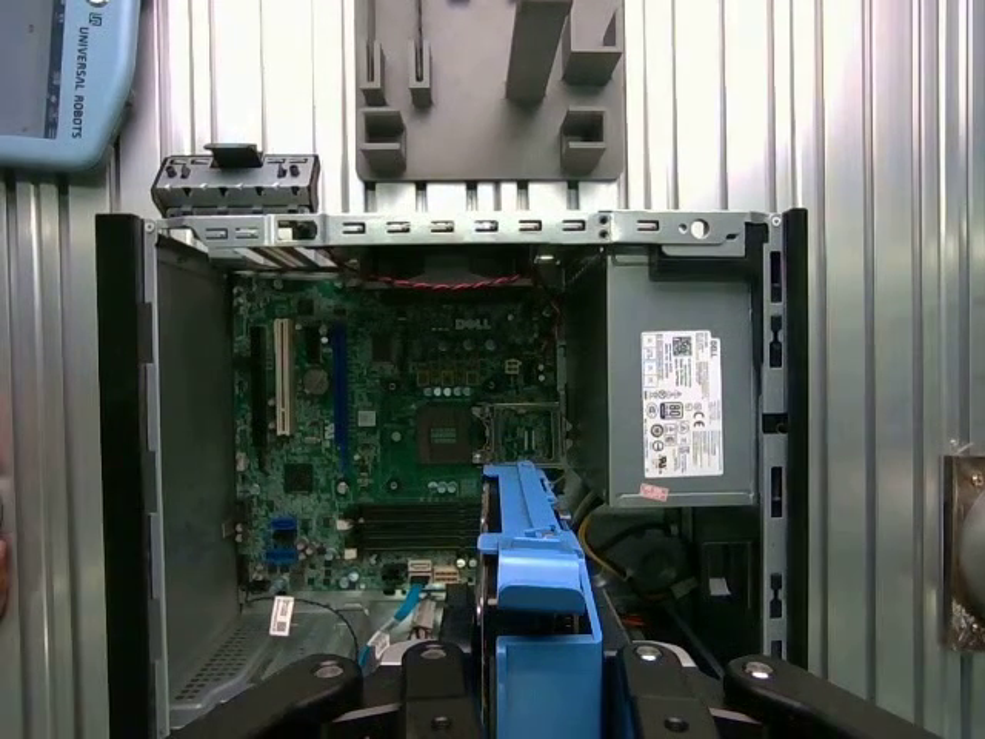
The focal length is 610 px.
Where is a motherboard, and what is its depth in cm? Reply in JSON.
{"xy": [380, 393], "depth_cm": 46.2}
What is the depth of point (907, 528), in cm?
49.2
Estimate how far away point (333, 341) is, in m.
0.46
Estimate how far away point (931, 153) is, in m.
0.49
